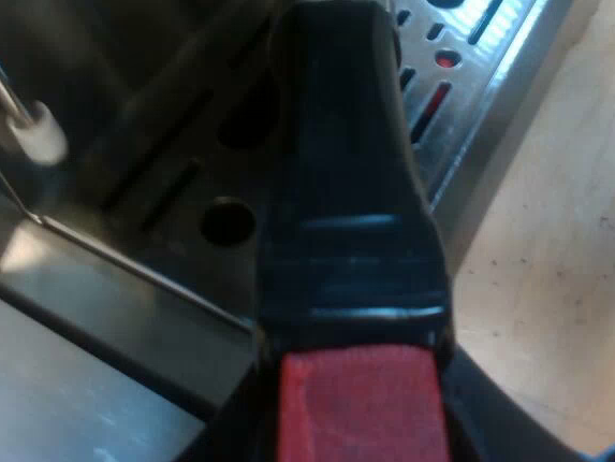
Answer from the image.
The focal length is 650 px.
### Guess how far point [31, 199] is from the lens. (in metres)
0.219 meters.

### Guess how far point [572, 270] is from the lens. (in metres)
0.275 meters.

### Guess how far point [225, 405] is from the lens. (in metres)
0.092 meters.

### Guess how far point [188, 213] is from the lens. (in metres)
0.222 meters.

